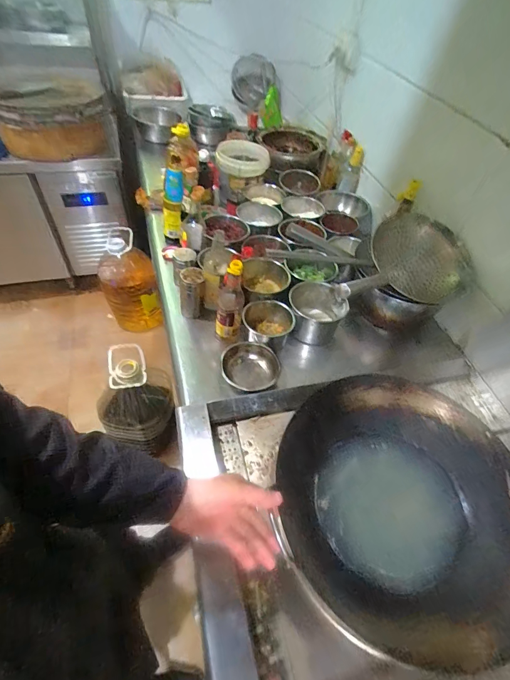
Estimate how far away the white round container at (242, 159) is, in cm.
112.3
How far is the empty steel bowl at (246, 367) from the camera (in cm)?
83.4
